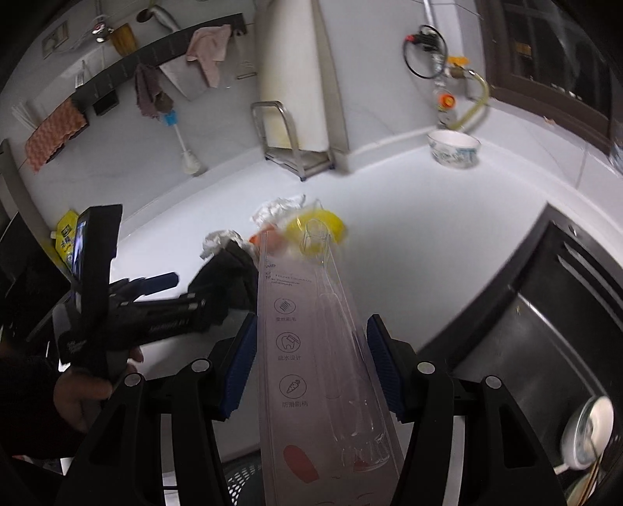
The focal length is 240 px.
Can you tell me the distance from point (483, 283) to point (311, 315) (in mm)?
218

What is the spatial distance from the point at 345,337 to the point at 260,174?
1.670 ft

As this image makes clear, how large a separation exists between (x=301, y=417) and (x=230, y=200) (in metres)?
0.465

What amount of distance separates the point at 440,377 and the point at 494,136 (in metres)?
0.587

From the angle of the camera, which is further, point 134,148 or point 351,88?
point 134,148

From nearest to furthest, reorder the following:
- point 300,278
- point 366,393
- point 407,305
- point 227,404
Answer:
point 227,404, point 366,393, point 300,278, point 407,305

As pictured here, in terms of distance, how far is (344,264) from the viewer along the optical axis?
0.939 feet

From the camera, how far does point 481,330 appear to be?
190 mm

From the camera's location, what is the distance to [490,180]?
356 mm

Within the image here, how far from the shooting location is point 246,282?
0.240 meters

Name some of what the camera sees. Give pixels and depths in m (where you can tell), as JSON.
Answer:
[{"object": "bowl", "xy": [453, 147], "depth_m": 0.352}, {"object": "long clear plastic toothbrush package", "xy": [315, 350]}, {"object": "black cloth", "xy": [226, 280], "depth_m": 0.237}, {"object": "black sink", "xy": [545, 311]}]

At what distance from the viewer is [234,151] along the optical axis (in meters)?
0.554

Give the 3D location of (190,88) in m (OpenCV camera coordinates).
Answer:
(-0.281, -0.406, 0.384)

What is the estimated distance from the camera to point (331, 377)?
10.0cm

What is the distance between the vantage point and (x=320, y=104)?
308 millimetres

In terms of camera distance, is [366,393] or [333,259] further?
[333,259]

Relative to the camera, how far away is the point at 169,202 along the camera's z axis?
0.531 metres

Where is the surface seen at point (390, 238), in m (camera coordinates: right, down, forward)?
(0.101, -0.036, 0.302)
